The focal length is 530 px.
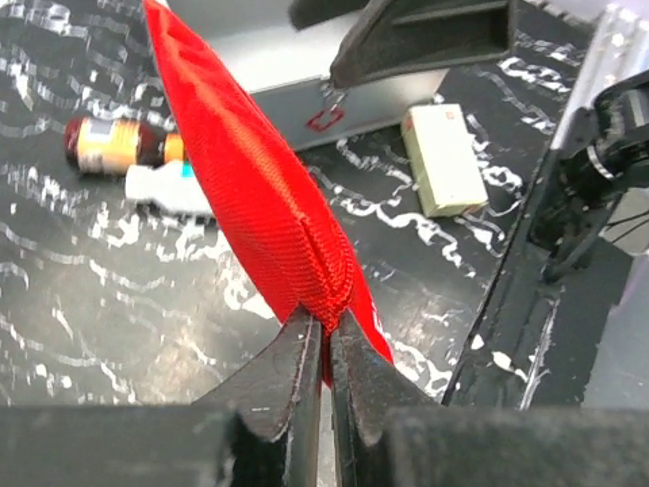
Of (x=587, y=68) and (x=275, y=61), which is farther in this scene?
(x=587, y=68)

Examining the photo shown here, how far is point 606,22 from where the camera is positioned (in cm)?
68.5

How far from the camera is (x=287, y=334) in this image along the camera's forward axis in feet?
0.375

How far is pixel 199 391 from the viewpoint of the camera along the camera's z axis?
43.6 cm

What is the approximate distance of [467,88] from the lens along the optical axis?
60.5cm

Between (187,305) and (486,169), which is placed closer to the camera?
(187,305)

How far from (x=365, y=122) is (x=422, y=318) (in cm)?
20.3

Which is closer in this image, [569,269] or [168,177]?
[168,177]

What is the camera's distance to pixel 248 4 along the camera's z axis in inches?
21.17

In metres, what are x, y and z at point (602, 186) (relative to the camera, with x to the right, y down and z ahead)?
(0.271, -0.056, 0.509)

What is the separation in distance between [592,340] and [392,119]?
0.299m

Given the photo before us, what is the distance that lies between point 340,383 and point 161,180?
40.1 centimetres

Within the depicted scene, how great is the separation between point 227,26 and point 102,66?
0.439 ft

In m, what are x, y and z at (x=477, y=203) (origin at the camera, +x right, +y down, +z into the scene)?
(0.149, -0.039, 0.513)

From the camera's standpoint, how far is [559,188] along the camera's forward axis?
1.832 ft

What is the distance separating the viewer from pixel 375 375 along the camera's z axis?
3.59 inches

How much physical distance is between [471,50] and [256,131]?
0.453 feet

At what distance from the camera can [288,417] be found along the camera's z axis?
0.227 ft

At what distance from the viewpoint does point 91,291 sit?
45.0cm

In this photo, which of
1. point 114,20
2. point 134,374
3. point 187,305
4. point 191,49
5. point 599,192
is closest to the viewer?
point 191,49

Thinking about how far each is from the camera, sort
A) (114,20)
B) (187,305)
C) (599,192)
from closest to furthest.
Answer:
(187,305), (599,192), (114,20)

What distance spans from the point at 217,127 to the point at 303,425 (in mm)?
96

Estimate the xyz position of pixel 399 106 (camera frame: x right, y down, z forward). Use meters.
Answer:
(0.075, -0.137, 0.530)
